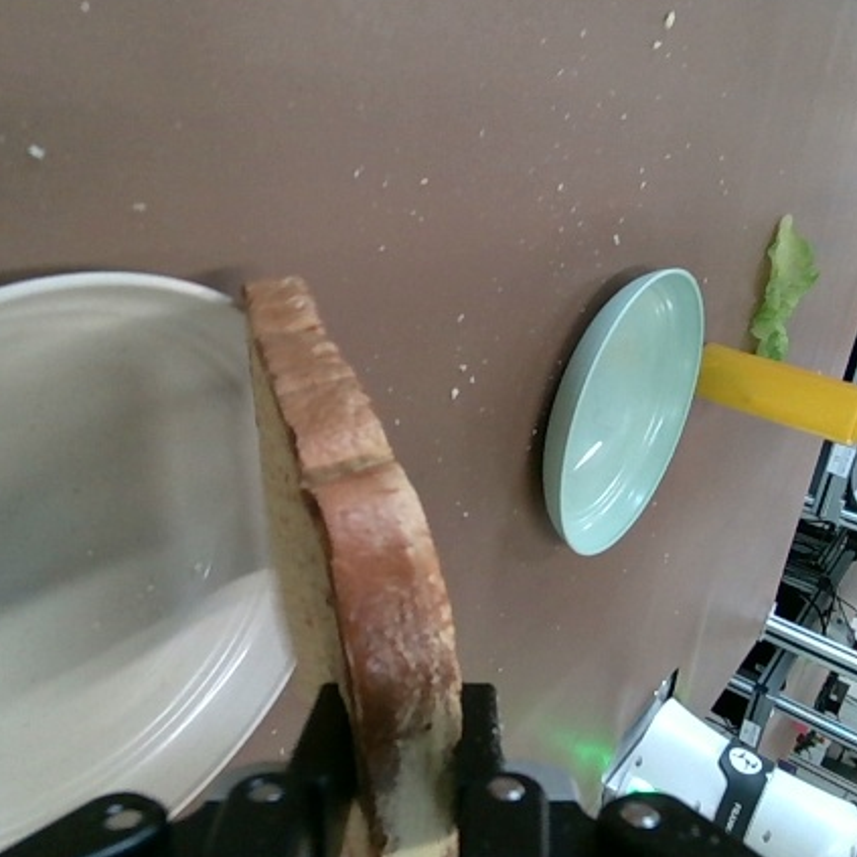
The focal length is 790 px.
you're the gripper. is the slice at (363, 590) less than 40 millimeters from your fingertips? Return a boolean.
False
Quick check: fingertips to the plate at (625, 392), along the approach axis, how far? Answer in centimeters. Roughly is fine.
Measured along the approach axis, the fingertips are short of the plate at (625, 392) by 39 centimeters.
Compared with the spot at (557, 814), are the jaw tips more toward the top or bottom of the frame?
The jaw tips are closer to the top edge than the spot at (557, 814).
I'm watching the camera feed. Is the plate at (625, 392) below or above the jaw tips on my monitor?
The plate at (625, 392) appears above the jaw tips in the frame.
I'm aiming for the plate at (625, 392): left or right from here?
With respect to the fingers, the plate at (625, 392) is located on the right.
